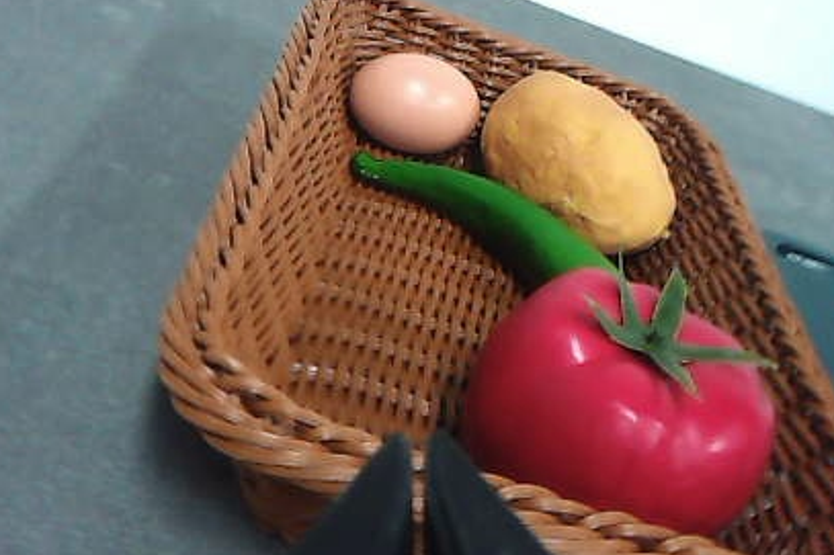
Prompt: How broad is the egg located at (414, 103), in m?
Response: About 0.058m.

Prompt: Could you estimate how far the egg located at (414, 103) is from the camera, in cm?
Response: Approximately 39.4cm.

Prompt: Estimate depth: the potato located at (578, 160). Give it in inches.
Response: Its depth is about 14.6in.

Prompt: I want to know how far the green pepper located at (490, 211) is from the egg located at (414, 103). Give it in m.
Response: Roughly 0.063m in a straight line.

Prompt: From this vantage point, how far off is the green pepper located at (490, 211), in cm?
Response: It's 36.5cm away.

